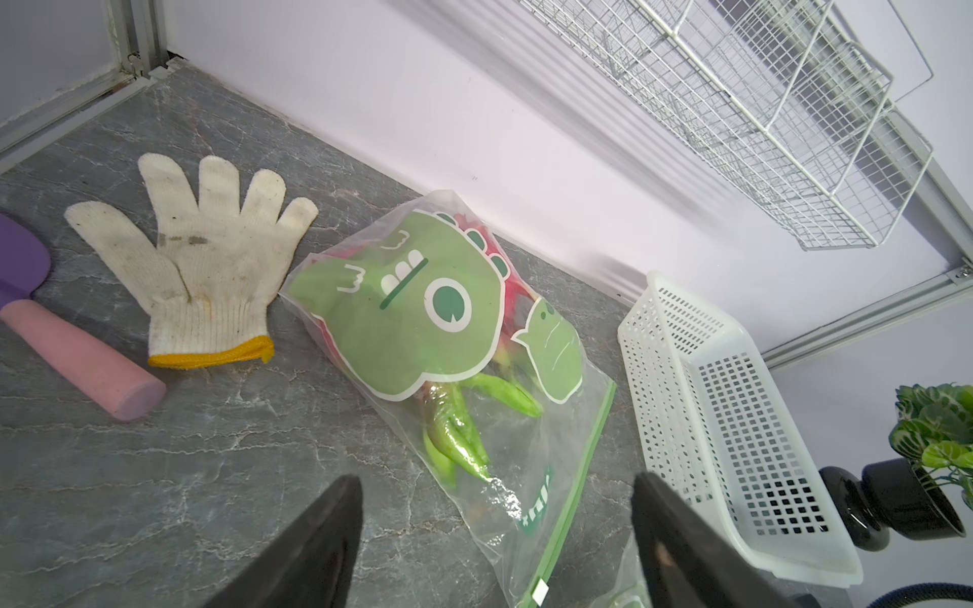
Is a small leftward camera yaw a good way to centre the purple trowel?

yes

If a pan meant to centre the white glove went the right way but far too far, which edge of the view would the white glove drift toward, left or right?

right

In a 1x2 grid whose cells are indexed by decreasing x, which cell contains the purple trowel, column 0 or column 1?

column 1

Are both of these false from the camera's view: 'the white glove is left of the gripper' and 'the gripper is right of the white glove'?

no

